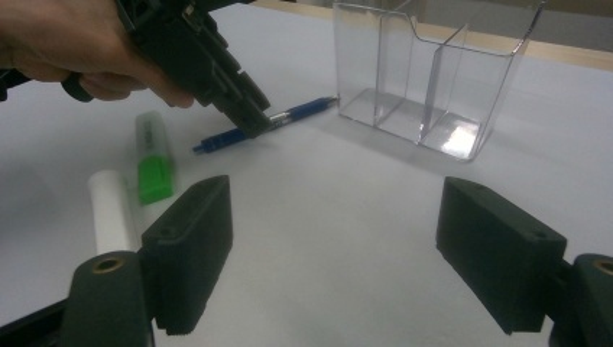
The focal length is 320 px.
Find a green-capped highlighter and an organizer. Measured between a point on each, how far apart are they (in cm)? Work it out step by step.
Green-capped highlighter: at (153, 156), depth ≈ 26.4 cm
Organizer: at (428, 51), depth ≈ 20.6 cm
Offset across the image ≈ 21.9 cm
Depth offset = 26.4 - 20.6 = 5.8 cm
Straight-line distance = sqrt(offset across the image^2 + depth offset^2) = sqrt(21.9^2 + 5.8^2) = 22.7 cm
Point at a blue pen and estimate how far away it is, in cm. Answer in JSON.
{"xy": [315, 106], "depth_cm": 30.4}
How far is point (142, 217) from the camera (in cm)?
23.4
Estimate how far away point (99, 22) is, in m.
0.19
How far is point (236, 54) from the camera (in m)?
0.42
